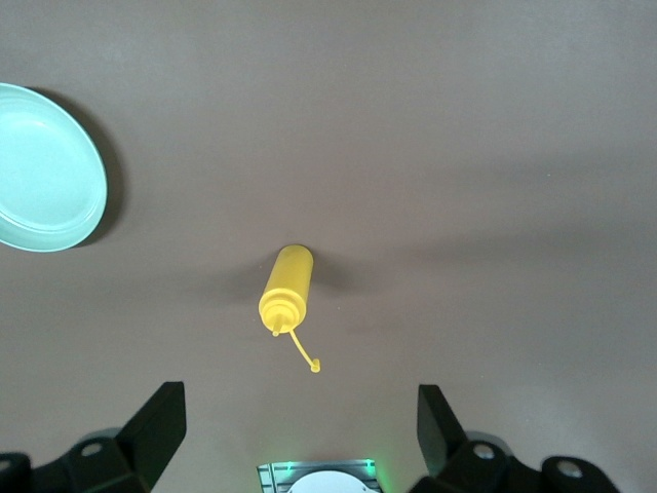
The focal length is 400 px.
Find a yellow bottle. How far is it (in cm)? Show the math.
Location: (283, 300)
Edges: (260, 311), (306, 308)
Size in the image = √((306 - 260)² + (311 - 308)²) = 46 px
Actual size ≈ 4.6 cm
Distance = focal length × actual size / size in the image = 400 × 4.6 / 46 = 40.0 cm
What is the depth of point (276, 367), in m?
0.591
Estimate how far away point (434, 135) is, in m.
0.465
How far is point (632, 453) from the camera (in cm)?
64.2
